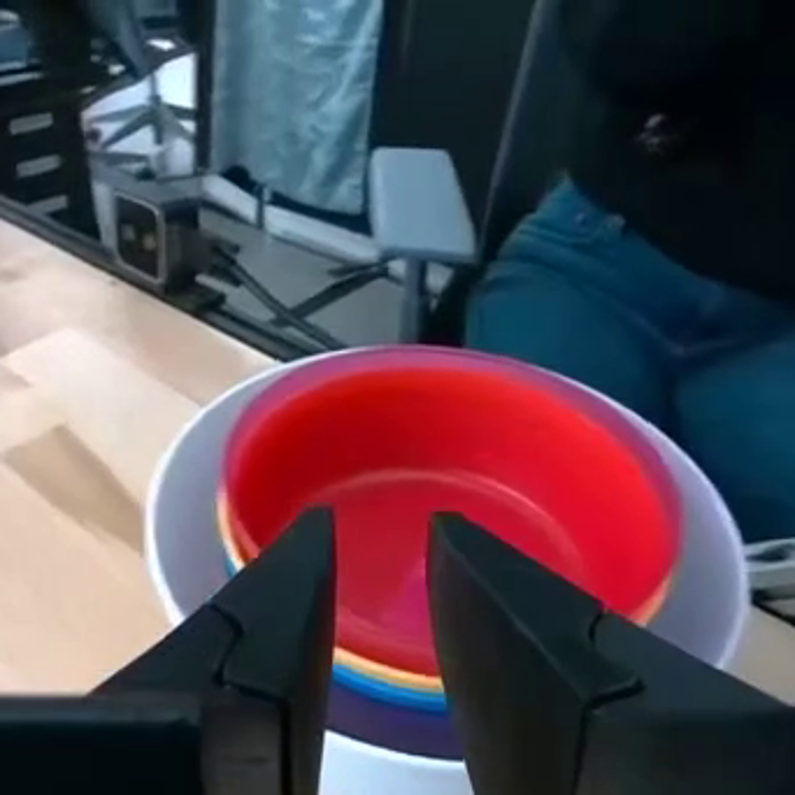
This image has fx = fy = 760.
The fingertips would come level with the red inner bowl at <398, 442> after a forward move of 14.3 centimetres.
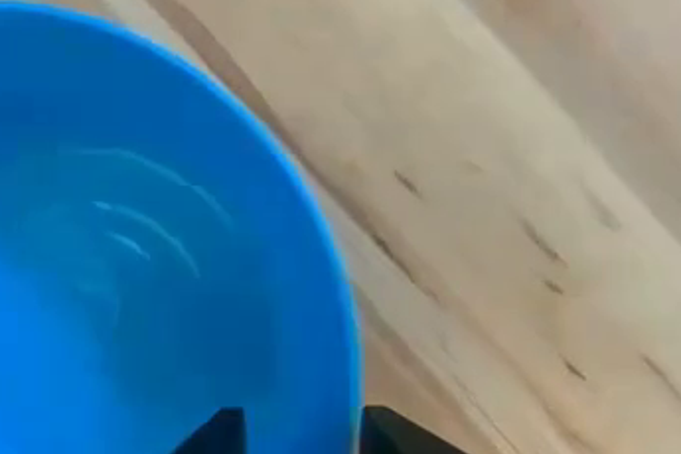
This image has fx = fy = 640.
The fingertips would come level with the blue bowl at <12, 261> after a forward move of 4.6 centimetres.
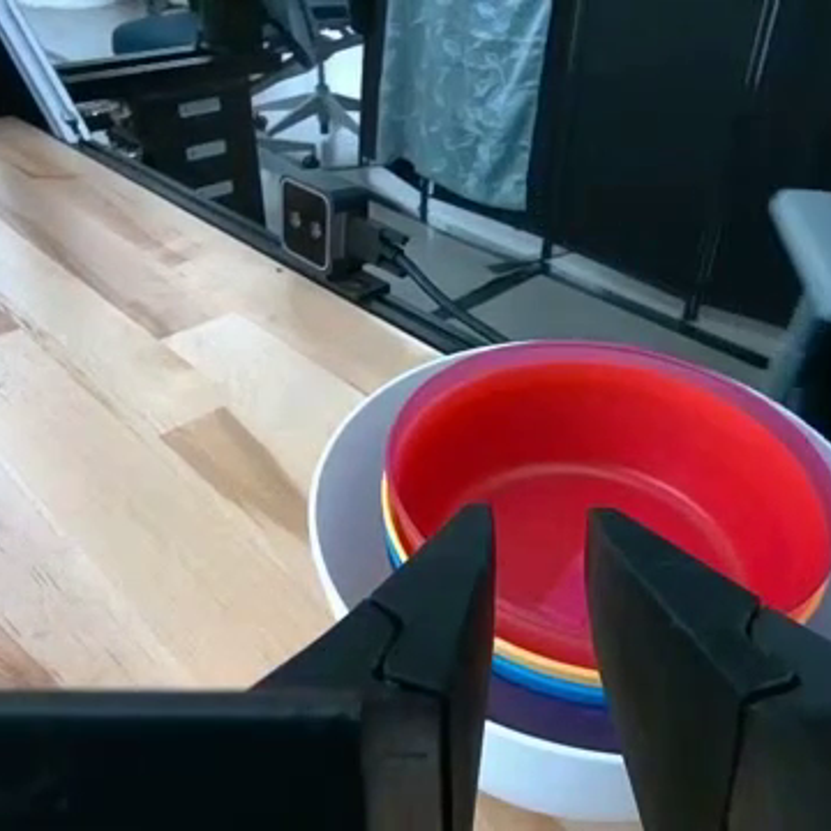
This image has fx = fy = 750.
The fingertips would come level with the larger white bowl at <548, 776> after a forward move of 2.7 centimetres.
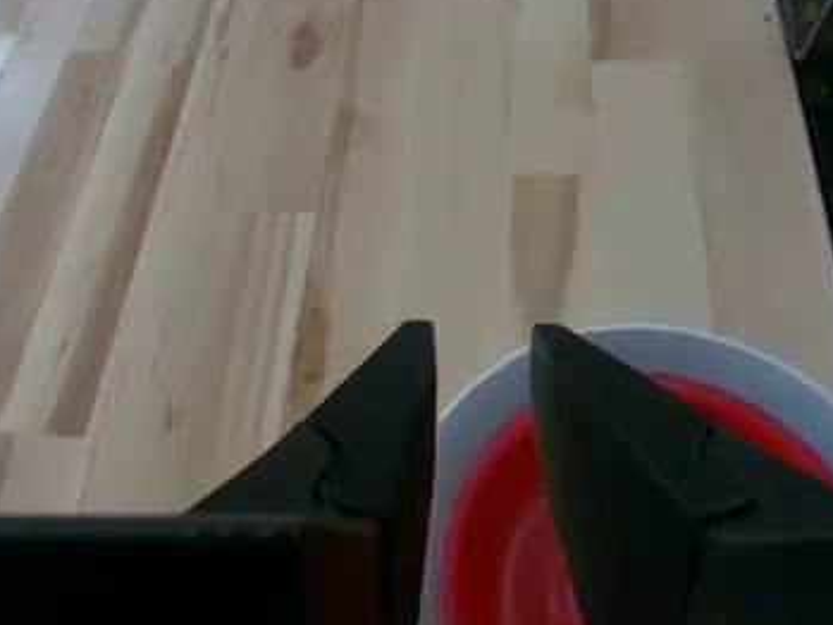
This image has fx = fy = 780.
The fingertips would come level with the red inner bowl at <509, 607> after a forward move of 8.1 centimetres.
